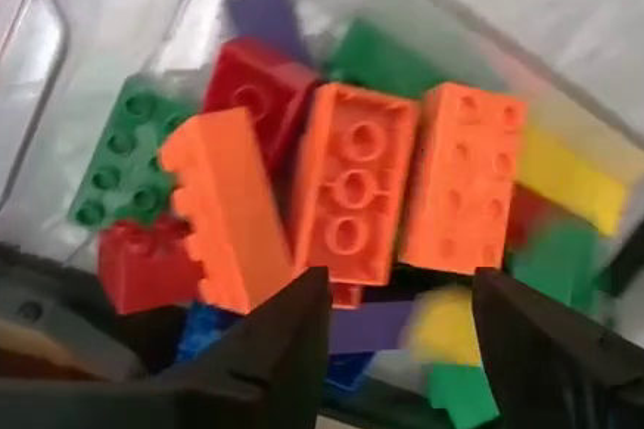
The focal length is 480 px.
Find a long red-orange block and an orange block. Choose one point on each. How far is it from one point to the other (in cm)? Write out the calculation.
Long red-orange block: at (357, 145), depth ≈ 16.2 cm
Orange block: at (210, 152), depth ≈ 14.5 cm
Gap in the image plane ≈ 4.6 cm
Depth gap = 16.2 - 14.5 = 1.7 cm
Straight-line distance = sqrt(gap in the image plane^2 + depth gap^2) = sqrt(4.6^2 + 1.7^2) = 4.9 cm
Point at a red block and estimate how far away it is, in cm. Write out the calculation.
Location: (266, 83)
Edge pixels: (211, 81), (299, 125)
Span in the image = sqrt((299 - 211)^2 + (125 - 81)^2) = 98 px
Actual span ≈ 3.5 cm
Distance = focal length * actual span / span in the image = 480 * 3.5 / 98 = 17.1 cm
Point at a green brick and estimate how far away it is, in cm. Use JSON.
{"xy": [124, 189], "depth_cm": 18.4}
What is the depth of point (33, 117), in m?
0.19
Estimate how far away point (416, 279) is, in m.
0.20
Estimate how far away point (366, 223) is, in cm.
16.5
